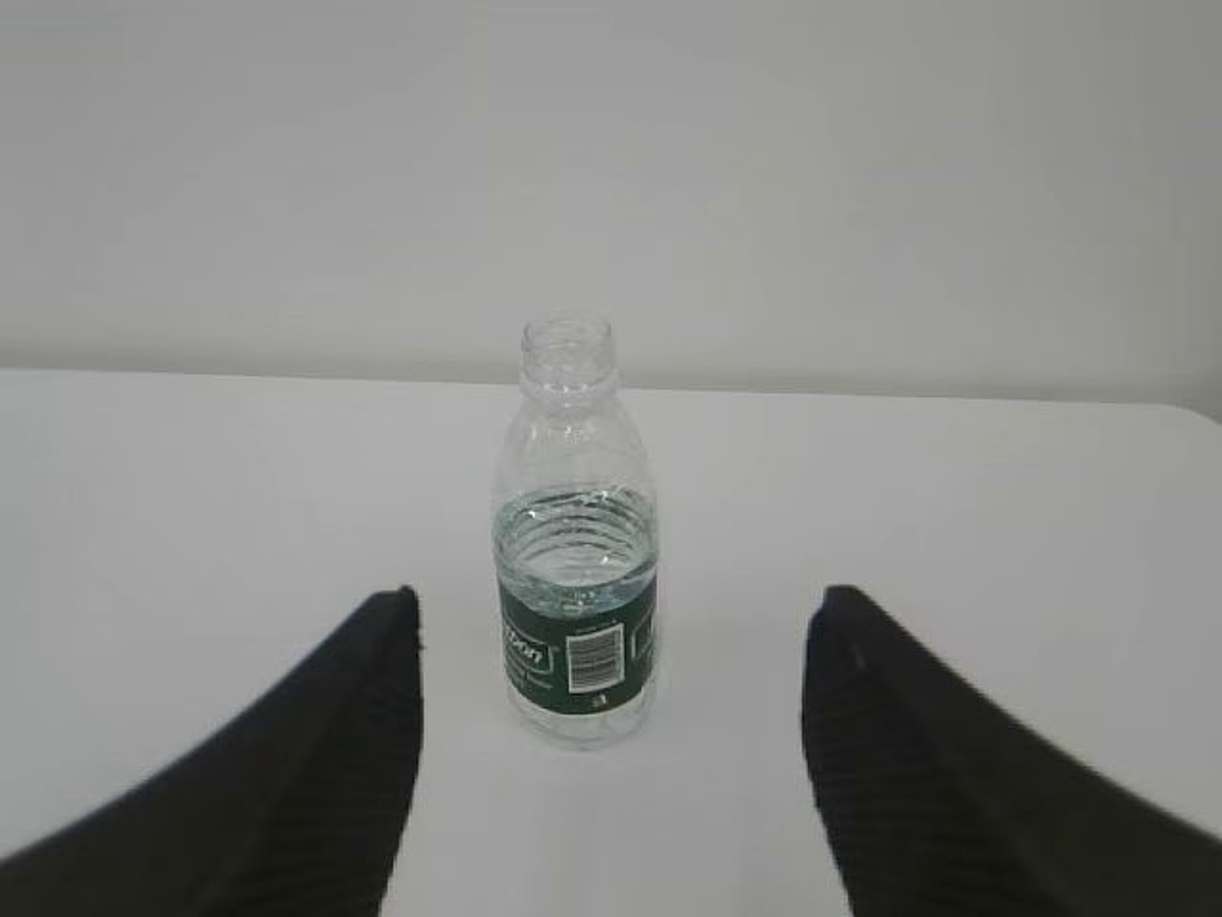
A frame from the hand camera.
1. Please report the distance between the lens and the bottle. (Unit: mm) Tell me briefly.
Maybe 324 millimetres.
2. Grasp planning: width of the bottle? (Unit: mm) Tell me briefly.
Something like 59 millimetres.
